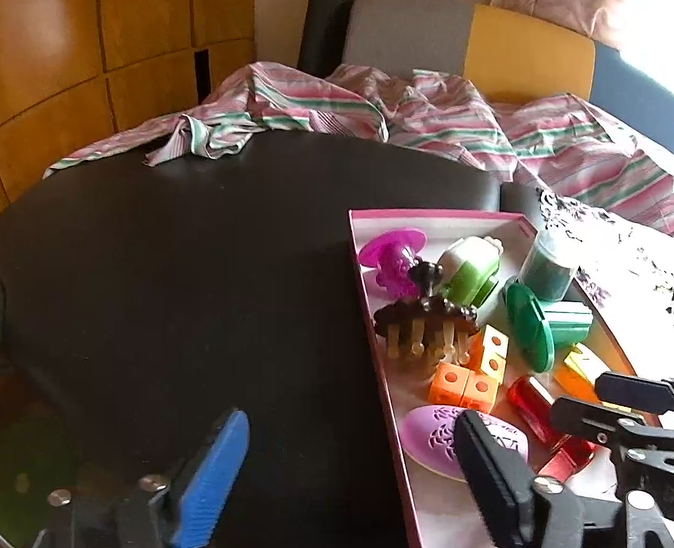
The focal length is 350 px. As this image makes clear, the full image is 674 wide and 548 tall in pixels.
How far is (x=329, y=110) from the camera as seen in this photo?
0.66 meters

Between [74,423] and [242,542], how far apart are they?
15.4 cm

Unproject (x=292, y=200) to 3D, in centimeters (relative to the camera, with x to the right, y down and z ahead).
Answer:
(-5.3, -8.9, 41.0)

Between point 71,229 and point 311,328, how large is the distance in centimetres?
39.0

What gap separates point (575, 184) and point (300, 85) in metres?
0.63

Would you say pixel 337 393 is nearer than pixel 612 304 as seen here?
Yes

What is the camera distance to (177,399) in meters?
0.21

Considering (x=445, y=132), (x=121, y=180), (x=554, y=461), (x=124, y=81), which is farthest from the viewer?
(x=124, y=81)

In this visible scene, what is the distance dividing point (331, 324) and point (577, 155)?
27.59 inches

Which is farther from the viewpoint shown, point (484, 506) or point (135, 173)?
point (135, 173)

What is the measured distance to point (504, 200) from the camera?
0.45 meters

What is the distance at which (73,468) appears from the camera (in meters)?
0.16

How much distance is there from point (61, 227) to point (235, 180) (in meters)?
0.27

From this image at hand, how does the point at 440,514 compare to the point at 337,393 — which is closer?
the point at 440,514

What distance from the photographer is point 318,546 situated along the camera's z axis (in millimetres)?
143

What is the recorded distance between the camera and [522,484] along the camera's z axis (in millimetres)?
66

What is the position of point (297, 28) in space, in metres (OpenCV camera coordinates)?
(-0.169, -1.035, 1.191)

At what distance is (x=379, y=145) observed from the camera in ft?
1.85

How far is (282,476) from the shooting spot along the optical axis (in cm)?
17.5

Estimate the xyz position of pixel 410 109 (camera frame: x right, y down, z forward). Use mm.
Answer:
(159, -374, 715)

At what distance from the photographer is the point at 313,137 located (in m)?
0.58

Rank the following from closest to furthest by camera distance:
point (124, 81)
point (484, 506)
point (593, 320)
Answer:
1. point (484, 506)
2. point (593, 320)
3. point (124, 81)

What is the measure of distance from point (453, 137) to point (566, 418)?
633 mm
